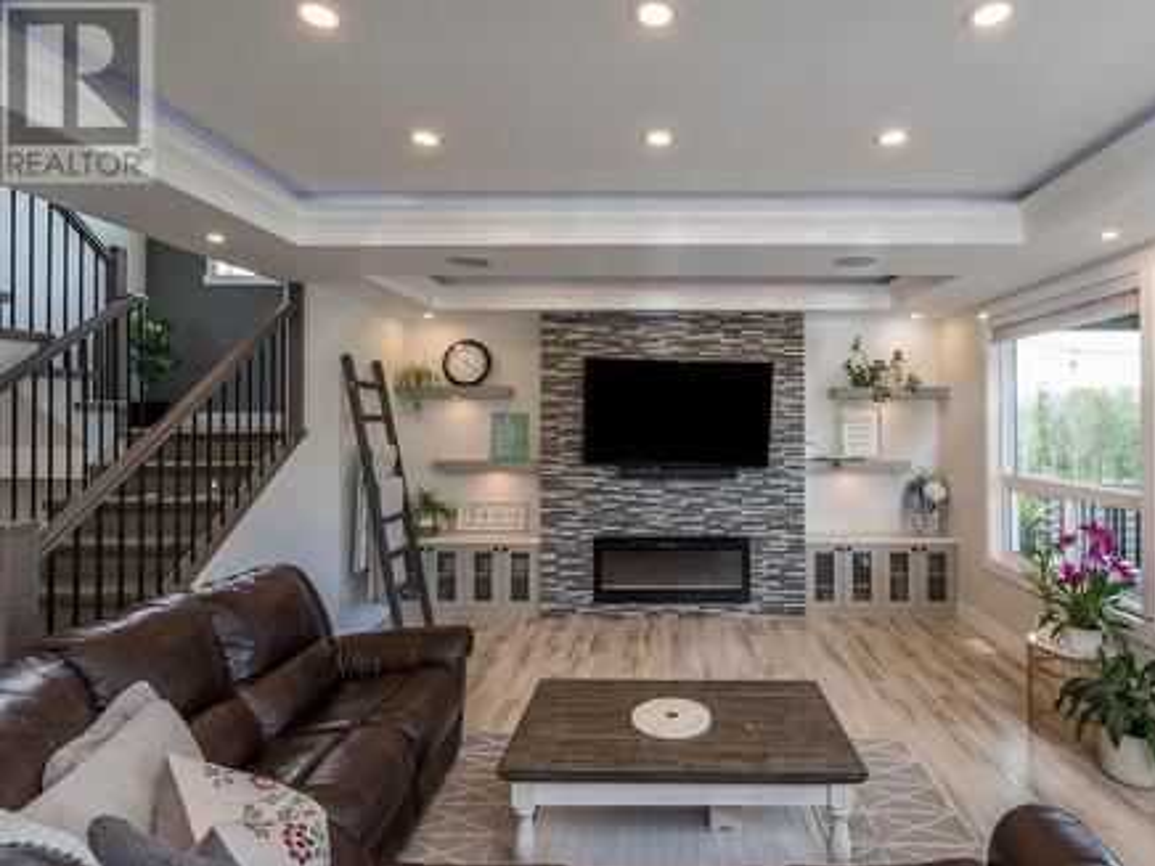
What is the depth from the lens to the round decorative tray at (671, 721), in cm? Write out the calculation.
Edge pixels: (630, 718), (712, 718)
Actual size across the view ≈ 31.9 cm
Size in the image = 712 − 630 = 82 px
Focal length ≈ 680 px
Depth = focal length × actual size / size in the image = 680 × 31.9 / 82 = 264.5 cm
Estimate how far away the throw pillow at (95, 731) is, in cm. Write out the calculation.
Edge pixels: (42, 777), (151, 686)
Actual size across the view ≈ 36.3 cm
Size in the image = √((151 − 42)² + (777 − 686)²) = 142 px
Depth = focal length × actual size / size in the image = 680 × 36.3 / 142 = 173.8 cm
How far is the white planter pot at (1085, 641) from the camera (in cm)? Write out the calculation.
Edge pixels: (1062, 639), (1103, 639)
Actual size across the view ≈ 20.6 cm
Size in the image = 1103 − 1062 = 41 px
Depth = focal length × actual size / size in the image = 680 × 20.6 / 41 = 341.7 cm
